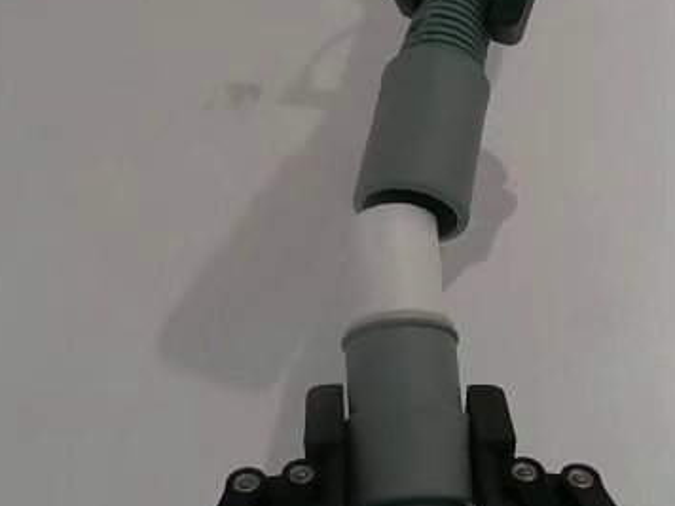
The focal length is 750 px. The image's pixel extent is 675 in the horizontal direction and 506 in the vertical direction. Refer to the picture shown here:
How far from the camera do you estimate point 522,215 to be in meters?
0.30

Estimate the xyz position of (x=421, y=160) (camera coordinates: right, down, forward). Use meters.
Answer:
(0.020, -0.022, 0.180)

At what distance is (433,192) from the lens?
0.582 ft

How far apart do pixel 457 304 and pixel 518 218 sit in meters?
0.04

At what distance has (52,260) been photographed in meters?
0.33

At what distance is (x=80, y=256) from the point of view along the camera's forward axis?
0.33 metres

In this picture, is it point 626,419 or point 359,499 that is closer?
point 359,499

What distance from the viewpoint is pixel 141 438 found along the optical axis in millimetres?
282

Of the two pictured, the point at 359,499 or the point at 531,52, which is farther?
the point at 531,52

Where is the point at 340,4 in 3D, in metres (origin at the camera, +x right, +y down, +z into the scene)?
(0.002, -0.128, 0.400)

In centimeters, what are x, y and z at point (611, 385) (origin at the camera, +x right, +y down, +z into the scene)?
(10.0, 4.8, 26.3)

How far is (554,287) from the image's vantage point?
284 millimetres

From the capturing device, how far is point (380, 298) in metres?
0.17

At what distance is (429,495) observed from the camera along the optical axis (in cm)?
14.7

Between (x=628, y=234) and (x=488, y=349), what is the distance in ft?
0.24

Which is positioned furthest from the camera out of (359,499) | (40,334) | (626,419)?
(40,334)

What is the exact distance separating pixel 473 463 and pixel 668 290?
6.14 inches

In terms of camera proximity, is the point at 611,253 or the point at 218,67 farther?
the point at 218,67

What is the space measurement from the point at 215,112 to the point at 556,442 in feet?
0.74

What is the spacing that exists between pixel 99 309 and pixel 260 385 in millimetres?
79

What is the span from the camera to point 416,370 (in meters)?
0.16

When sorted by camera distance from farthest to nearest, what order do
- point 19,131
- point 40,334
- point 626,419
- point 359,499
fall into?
point 19,131 → point 40,334 → point 626,419 → point 359,499

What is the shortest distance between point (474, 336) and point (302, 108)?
5.85 inches
